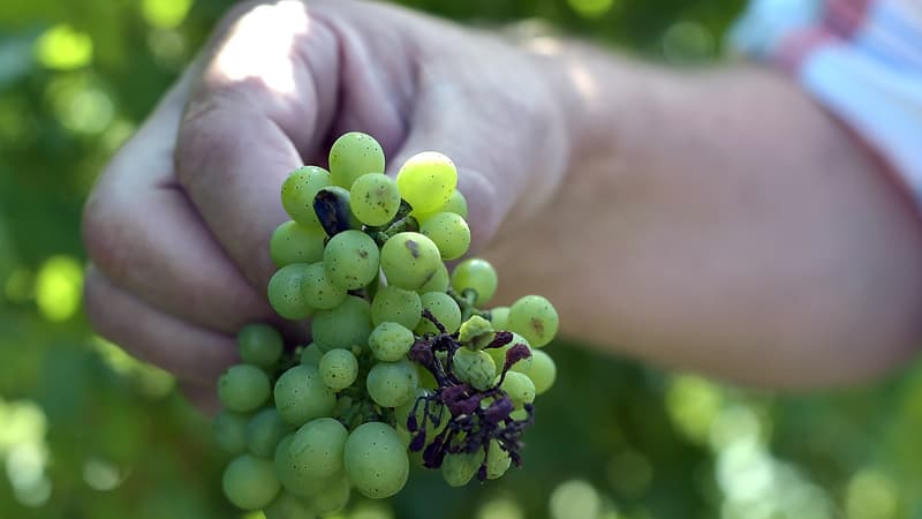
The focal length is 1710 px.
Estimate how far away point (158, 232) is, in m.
0.371
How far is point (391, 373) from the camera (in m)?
0.310
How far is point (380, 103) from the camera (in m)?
0.397
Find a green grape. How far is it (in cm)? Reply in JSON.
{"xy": [376, 460], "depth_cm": 30.3}
